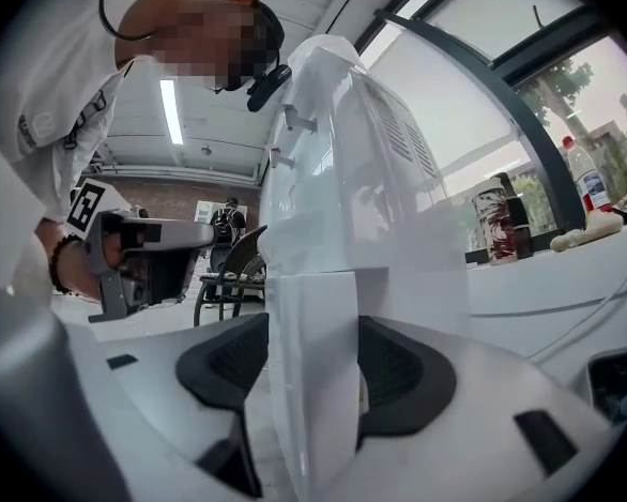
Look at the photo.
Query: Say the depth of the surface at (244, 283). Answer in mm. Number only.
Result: 554
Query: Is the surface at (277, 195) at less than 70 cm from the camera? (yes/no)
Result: yes
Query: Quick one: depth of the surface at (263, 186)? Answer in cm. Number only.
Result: 300.4
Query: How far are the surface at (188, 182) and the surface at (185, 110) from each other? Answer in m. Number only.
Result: 1.548
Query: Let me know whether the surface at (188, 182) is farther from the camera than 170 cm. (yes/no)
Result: yes
